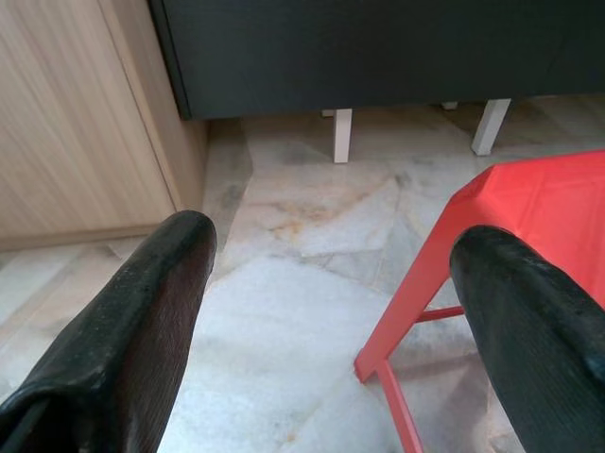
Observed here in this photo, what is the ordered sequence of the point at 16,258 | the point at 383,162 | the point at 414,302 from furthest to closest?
the point at 383,162
the point at 16,258
the point at 414,302

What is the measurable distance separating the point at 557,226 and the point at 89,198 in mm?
744

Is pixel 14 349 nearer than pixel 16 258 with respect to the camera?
Yes

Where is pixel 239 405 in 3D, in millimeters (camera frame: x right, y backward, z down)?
(-111, -628, 297)

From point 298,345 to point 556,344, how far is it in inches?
26.48

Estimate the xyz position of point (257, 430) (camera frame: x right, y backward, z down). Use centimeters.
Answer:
(-7.8, -60.1, 32.5)

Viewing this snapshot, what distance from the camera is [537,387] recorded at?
0.222 feet

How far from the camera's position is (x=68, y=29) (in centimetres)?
50.4

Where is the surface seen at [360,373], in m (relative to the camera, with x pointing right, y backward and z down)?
(0.092, -0.649, 0.251)

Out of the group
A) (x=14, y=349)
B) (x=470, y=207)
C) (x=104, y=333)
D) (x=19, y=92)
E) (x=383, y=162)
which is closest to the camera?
(x=104, y=333)

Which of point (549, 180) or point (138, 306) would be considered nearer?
point (138, 306)

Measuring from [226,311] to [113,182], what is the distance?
1.056 feet

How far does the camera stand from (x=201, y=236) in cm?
9.4

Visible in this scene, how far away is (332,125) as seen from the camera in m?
1.20

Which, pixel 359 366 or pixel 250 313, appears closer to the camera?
pixel 359 366

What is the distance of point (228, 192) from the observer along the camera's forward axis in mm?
987

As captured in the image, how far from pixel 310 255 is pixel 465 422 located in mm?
425

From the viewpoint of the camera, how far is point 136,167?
2.221ft

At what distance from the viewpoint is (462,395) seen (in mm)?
635

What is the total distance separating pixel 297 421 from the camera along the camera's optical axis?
0.61m

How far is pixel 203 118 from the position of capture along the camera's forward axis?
0.81 m

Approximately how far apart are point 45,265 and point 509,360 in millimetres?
971

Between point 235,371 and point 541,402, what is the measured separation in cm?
66.3
